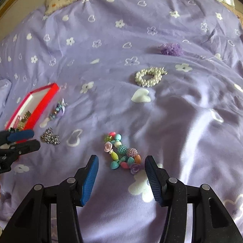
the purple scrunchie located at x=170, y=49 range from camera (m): 0.28
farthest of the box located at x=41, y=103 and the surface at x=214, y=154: box located at x=41, y=103
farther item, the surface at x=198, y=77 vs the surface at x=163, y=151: surface at x=198, y=77
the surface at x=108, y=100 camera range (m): 0.23
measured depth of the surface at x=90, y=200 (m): 0.11
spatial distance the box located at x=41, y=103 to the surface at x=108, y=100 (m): 0.23
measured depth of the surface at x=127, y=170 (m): 0.13
